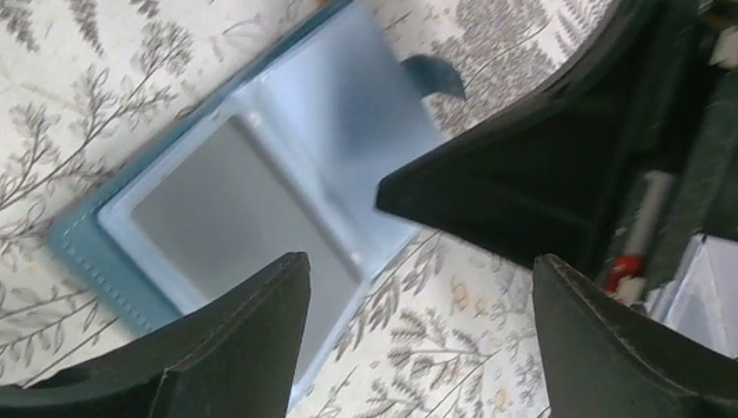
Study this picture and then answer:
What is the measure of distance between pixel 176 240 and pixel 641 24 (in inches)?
6.13

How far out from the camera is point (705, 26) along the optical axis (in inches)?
6.07

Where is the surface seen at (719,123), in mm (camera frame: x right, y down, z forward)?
(96, -23, 153)

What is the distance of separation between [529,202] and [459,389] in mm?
141

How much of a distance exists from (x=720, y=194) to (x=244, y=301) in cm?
14.1

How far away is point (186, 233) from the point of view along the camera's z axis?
198mm

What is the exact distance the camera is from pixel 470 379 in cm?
30.9

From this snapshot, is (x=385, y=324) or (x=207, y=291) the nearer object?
(x=207, y=291)

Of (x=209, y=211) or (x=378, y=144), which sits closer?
(x=209, y=211)

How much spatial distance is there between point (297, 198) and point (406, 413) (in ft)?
0.384

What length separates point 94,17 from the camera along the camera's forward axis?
0.190 metres

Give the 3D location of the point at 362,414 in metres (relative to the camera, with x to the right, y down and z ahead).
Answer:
(-0.002, 0.087, 0.256)

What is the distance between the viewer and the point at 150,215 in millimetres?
191

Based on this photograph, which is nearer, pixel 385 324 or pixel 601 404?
pixel 601 404

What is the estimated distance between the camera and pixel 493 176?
20.1 centimetres

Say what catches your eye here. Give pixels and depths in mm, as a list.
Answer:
- holder (256, 184): 216 mm

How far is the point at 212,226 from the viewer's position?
205 millimetres

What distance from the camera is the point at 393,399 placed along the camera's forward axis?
0.270m
